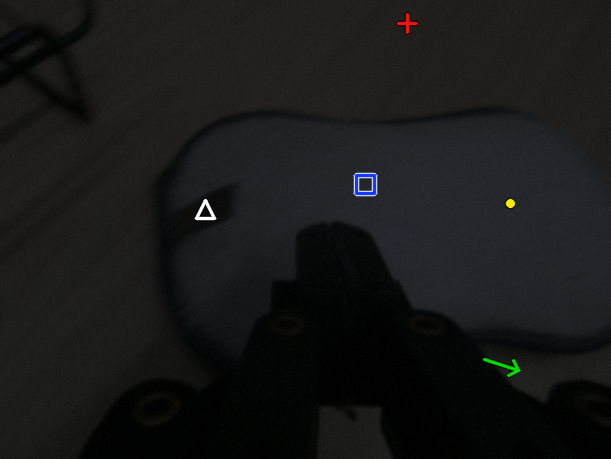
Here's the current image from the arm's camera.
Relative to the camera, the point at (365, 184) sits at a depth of 15.9 centimetres.
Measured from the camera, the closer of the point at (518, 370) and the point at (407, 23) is the point at (518, 370).
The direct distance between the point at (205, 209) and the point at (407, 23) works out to 14.0 centimetres.
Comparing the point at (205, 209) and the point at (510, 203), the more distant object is the point at (510, 203).
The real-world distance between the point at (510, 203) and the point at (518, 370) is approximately 6.4 centimetres.
